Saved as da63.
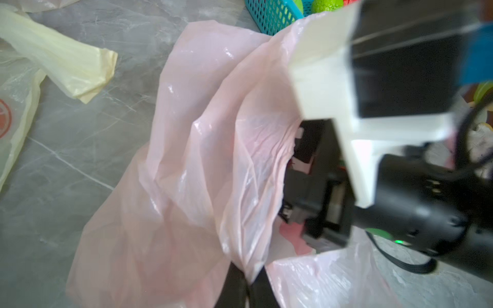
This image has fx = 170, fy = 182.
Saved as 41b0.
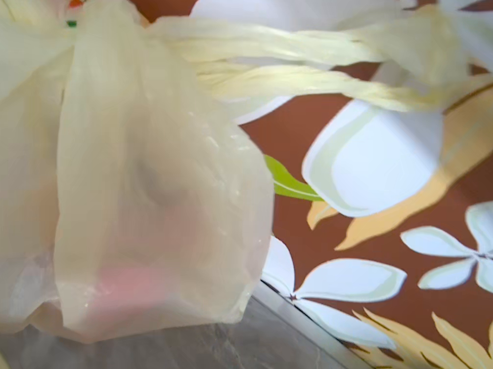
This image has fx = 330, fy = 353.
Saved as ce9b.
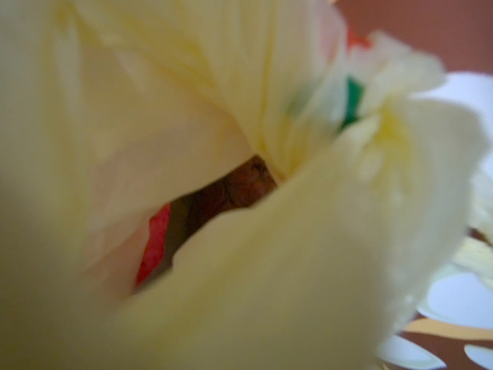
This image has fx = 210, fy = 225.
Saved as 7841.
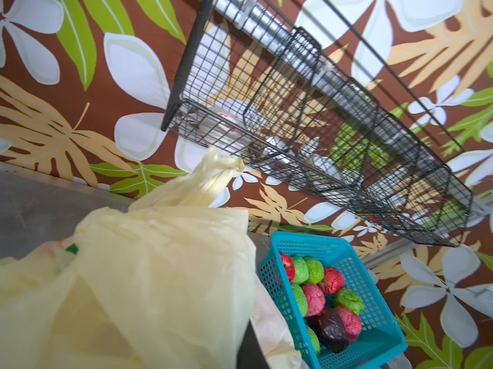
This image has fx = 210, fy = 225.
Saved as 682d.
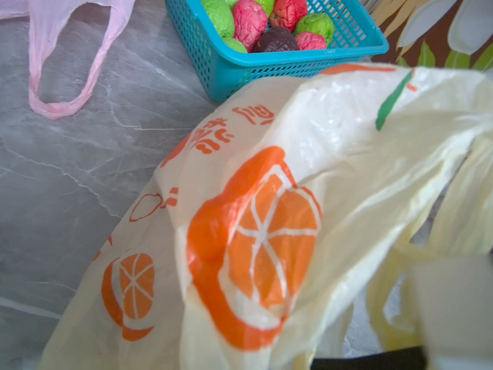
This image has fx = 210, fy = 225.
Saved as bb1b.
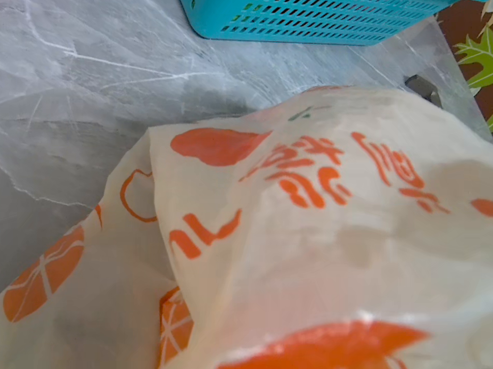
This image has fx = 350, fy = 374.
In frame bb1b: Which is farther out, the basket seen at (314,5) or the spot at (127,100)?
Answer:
The basket seen at (314,5)
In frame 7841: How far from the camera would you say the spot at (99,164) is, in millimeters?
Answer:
Roughly 381 mm
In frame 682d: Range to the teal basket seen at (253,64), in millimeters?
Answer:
Roughly 218 mm
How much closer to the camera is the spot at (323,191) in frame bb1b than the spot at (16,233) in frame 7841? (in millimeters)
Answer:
200 mm
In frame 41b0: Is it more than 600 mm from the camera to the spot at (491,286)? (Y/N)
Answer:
N
